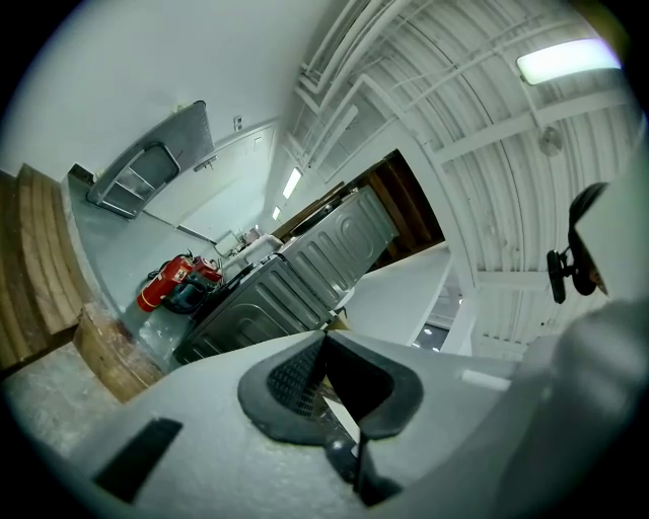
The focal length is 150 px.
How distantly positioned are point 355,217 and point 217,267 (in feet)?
3.91

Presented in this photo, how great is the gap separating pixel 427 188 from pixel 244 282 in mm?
1793

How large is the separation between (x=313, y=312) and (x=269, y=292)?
0.29m

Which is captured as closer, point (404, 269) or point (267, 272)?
point (267, 272)

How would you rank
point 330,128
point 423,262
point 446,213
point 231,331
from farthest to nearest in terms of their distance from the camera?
point 423,262 → point 330,128 → point 446,213 → point 231,331

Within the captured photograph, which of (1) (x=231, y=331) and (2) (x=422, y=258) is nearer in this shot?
(1) (x=231, y=331)

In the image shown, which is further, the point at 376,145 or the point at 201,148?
the point at 376,145

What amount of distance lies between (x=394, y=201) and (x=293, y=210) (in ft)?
10.20

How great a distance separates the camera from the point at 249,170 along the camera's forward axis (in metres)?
2.44

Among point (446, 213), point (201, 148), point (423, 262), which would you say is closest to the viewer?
point (201, 148)

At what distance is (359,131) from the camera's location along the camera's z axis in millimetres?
1594

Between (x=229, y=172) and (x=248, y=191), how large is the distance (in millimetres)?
1092

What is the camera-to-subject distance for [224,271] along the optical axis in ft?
4.45

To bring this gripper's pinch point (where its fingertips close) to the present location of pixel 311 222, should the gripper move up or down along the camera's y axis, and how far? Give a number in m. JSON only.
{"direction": "up", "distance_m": 0.267}

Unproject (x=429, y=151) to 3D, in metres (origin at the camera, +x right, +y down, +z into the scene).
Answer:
(0.945, -0.947, 1.075)

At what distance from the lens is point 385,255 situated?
7.191 ft

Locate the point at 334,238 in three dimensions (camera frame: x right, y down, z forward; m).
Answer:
(0.055, -0.105, 0.939)

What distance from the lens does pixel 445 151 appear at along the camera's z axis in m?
1.01

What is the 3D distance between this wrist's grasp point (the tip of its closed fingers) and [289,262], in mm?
739

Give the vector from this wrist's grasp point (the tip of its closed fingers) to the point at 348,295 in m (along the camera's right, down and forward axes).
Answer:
(0.147, 0.215, 0.896)

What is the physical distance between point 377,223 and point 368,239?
16.0 centimetres

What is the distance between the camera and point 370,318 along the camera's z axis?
1.72 meters

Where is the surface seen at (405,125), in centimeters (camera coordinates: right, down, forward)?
(70.1, -114.9, 101.4)

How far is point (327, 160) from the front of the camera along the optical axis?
219.2 cm

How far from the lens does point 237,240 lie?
4210 millimetres

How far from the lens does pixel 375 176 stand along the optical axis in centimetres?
167.8

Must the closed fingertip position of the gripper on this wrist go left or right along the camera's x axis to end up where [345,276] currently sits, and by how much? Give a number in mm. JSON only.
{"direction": "right", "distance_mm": 120}
